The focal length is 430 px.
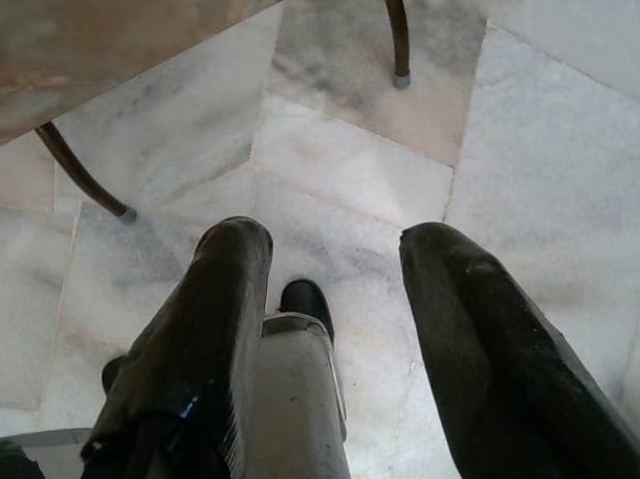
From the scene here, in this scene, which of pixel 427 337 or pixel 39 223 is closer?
pixel 427 337

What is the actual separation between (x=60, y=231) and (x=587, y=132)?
84.3 centimetres

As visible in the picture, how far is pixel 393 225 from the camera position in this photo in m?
0.65

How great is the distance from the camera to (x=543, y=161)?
2.140ft

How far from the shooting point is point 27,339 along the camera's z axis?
25.53 inches

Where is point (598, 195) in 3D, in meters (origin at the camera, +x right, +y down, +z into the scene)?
(0.440, -0.071, 0.657)

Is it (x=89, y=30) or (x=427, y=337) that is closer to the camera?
(x=427, y=337)

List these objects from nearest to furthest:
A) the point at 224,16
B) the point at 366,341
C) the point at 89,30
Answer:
the point at 89,30
the point at 224,16
the point at 366,341

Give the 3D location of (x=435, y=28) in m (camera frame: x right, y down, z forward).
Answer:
(0.181, -0.334, 0.658)

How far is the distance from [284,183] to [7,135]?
356 millimetres

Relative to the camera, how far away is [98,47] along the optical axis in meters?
0.34

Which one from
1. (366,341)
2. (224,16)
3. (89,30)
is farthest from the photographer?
(366,341)

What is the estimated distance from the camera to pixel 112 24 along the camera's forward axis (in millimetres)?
325

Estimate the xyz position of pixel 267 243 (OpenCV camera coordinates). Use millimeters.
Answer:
(-13, 1, 100)

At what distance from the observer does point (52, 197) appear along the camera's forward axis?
25.98 inches

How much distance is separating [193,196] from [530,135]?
21.13 inches

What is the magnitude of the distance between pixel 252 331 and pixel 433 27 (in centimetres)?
70.8

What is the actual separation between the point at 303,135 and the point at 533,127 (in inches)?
14.25

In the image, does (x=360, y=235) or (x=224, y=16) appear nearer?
(x=224, y=16)

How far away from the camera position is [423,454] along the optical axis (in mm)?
633

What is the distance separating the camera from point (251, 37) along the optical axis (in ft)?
2.18

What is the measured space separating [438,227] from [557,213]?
662mm

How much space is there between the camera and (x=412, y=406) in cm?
63.6
